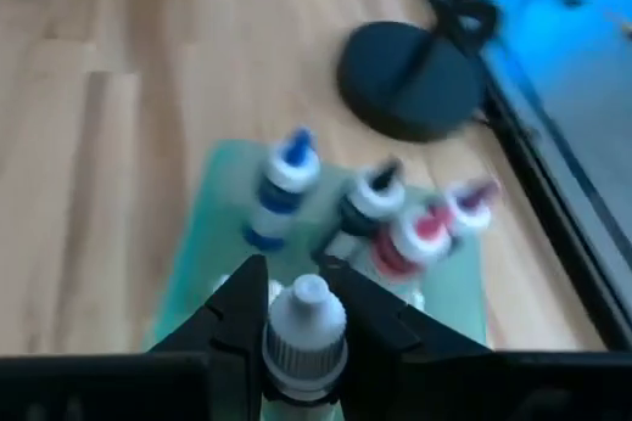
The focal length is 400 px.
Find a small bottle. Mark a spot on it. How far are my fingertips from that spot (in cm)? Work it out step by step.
Where the fingertips would meet: pixel (296, 271), depth ≈ 10.9 cm
Small bottle: pixel (291, 167), depth ≈ 22.7 cm
Forward = object depth − fingertip depth = 22.7 − 10.9 = 11.8 cm
Right of the fingertips ≈ 0.9 cm
Down from the fingertips ≈ -3.9 cm
Straight-line distance = √(forward² + right² + down²) = √(11.8² + 0.9² + (-3.9)²) = 12.5 cm
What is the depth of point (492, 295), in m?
0.320
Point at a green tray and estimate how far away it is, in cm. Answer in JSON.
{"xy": [216, 250], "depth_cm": 29.9}
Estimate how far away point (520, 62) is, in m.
0.499
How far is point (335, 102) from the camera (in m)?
0.397
